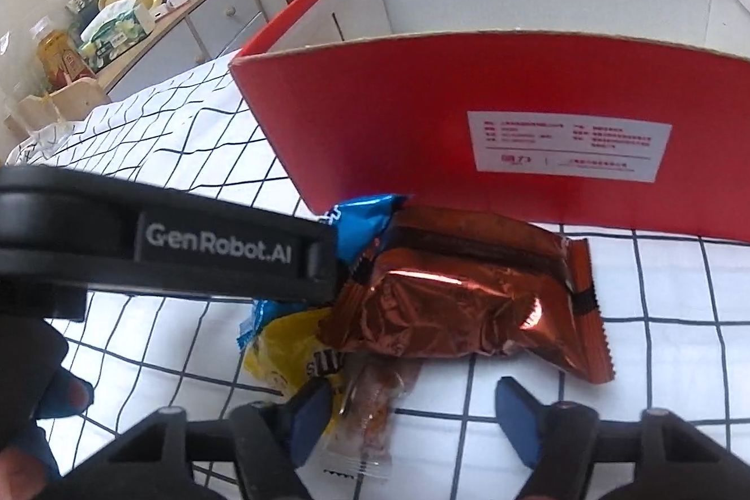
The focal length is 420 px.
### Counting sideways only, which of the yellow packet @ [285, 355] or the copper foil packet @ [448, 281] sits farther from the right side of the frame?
the yellow packet

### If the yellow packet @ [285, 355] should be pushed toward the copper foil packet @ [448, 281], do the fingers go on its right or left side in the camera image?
left

